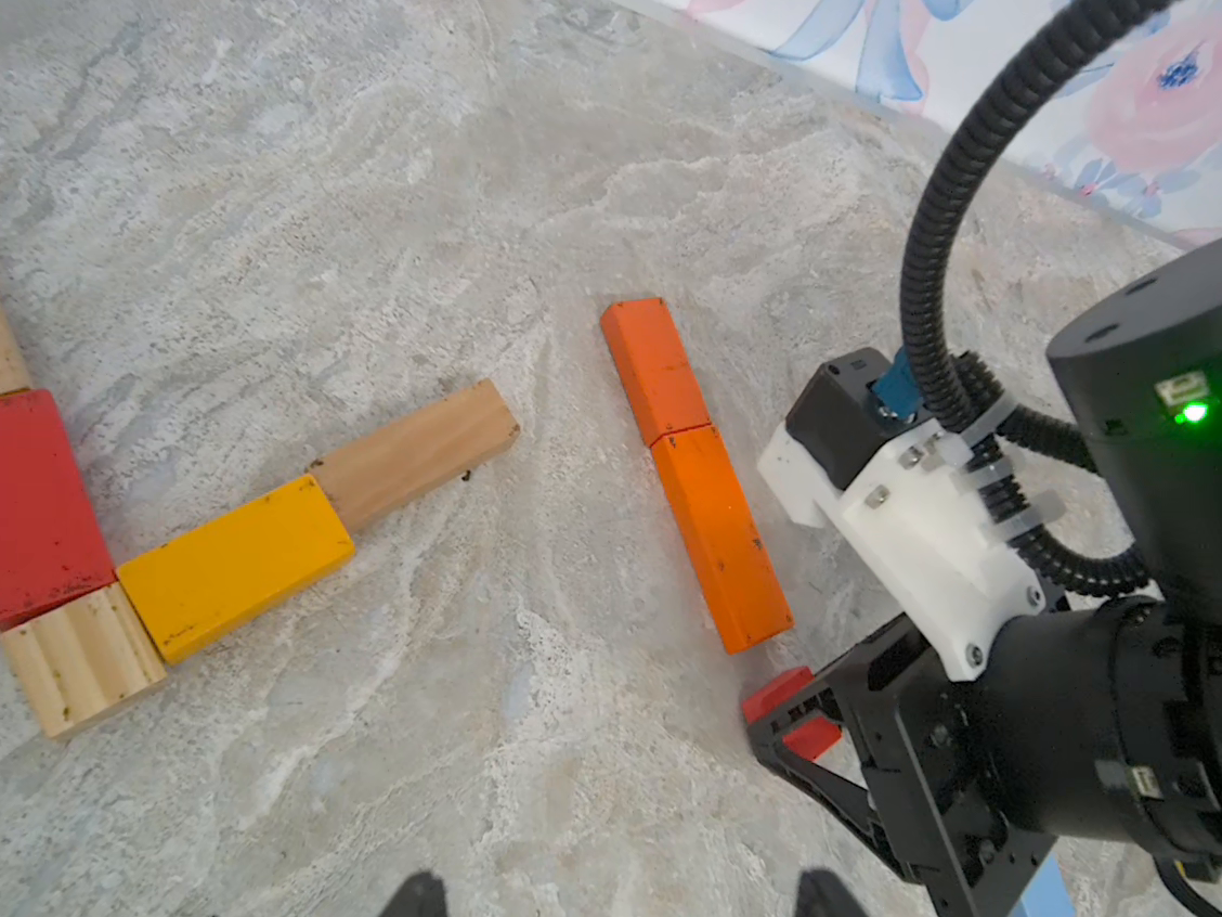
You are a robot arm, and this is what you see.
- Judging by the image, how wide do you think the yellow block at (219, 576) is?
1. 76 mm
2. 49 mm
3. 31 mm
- 3
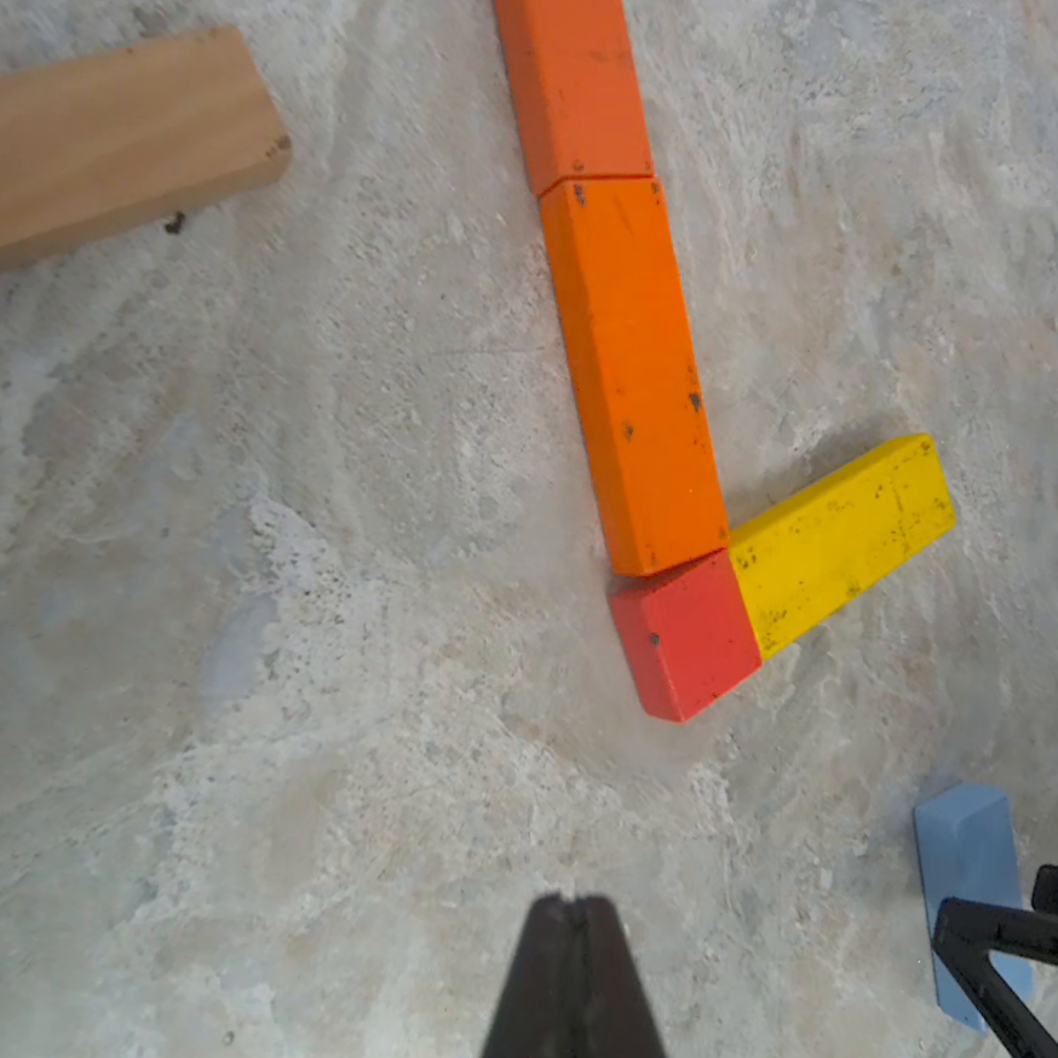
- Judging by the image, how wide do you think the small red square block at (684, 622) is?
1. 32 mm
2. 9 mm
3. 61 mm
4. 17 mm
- 1
